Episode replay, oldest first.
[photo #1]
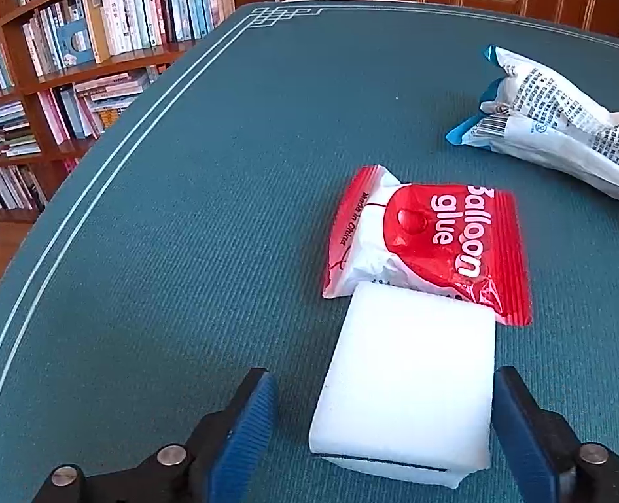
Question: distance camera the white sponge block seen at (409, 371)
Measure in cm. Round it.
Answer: 10 centimetres

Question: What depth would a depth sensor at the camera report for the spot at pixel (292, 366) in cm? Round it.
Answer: 14 centimetres

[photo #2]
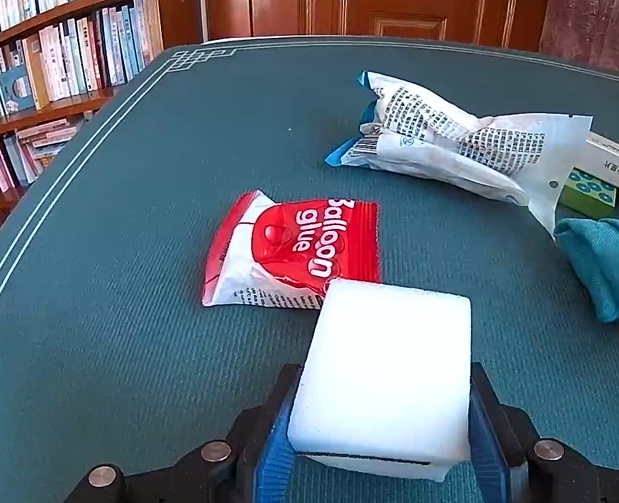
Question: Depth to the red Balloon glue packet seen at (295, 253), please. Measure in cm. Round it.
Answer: 16 centimetres

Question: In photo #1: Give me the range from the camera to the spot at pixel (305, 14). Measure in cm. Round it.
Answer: 39 centimetres

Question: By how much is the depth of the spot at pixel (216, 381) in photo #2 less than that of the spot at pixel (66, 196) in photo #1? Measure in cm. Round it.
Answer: 8 centimetres

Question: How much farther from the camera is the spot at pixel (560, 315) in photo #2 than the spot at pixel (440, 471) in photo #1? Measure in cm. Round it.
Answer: 6 centimetres

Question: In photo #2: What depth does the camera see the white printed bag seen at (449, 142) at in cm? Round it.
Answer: 19 centimetres

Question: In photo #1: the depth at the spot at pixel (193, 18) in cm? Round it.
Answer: 82 centimetres

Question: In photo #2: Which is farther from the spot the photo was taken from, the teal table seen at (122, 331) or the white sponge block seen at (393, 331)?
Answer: the teal table

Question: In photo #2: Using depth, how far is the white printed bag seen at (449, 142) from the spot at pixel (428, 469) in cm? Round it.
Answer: 16 centimetres

